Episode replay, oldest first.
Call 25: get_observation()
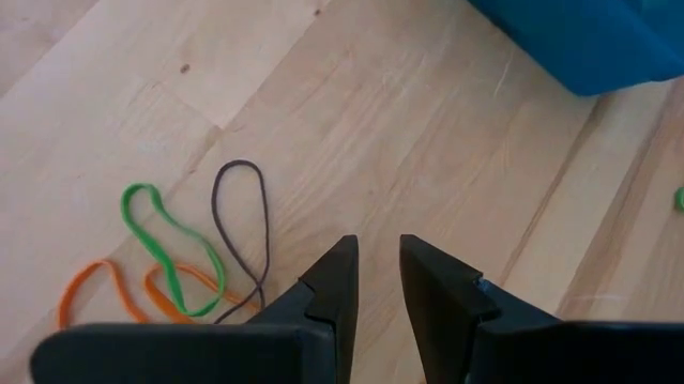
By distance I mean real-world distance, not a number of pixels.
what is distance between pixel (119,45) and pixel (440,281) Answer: 20.6 centimeters
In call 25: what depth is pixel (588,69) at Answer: 21.6 centimeters
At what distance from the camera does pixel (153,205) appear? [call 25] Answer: 18.2 centimeters
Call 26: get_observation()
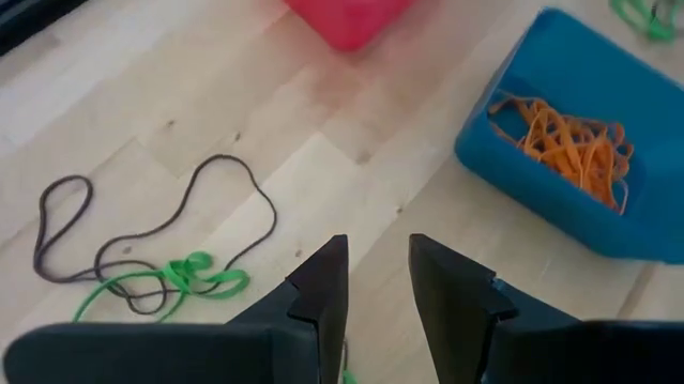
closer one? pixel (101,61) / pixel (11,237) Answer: pixel (11,237)
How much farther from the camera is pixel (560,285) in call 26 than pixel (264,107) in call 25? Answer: 7.7 centimeters
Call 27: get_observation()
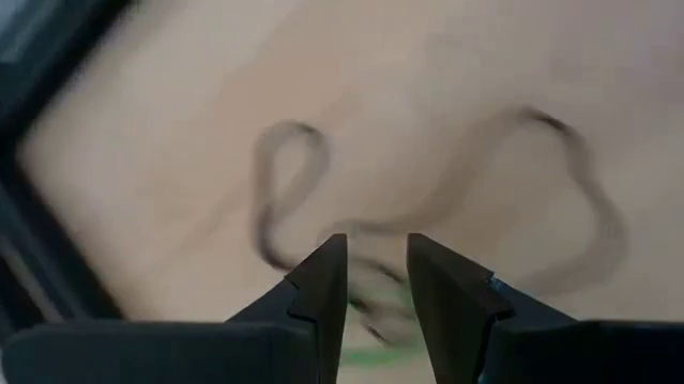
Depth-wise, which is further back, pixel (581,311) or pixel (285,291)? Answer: pixel (581,311)
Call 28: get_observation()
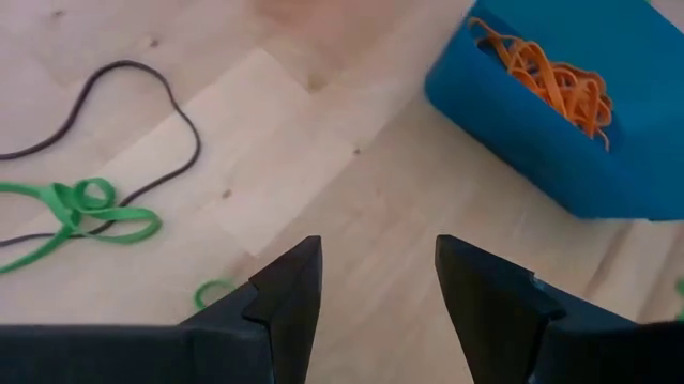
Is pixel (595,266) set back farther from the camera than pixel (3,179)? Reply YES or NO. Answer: YES
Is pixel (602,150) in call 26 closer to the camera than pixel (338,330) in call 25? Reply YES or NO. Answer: NO
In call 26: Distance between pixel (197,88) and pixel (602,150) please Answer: 32.6 centimeters
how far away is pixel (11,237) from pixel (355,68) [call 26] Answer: 27.9 centimeters
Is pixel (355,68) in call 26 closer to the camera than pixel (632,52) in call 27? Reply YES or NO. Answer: NO
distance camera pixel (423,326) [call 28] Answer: 21.3 centimeters
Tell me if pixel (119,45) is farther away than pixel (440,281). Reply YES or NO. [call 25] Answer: YES
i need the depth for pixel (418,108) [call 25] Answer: 21.7 centimeters
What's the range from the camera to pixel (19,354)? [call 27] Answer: 3.6 centimeters
